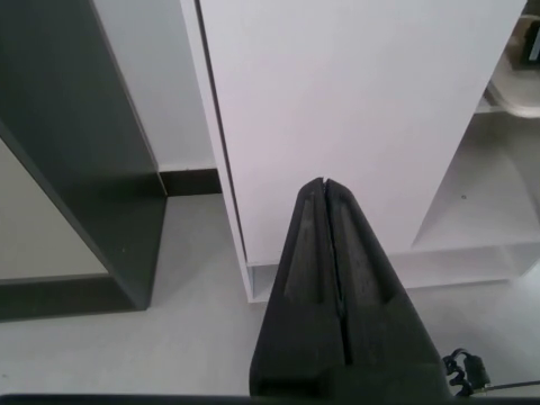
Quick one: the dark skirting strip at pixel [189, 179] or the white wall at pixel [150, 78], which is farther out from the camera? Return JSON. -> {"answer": "dark skirting strip"}
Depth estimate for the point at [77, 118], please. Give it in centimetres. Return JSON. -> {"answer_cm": 40.9}
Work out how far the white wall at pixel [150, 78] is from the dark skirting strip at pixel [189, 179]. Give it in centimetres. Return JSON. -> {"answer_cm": 20.9}
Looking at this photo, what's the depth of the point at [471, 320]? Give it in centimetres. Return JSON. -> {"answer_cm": 54.7}
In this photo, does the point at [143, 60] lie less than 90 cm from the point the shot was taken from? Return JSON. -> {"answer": true}
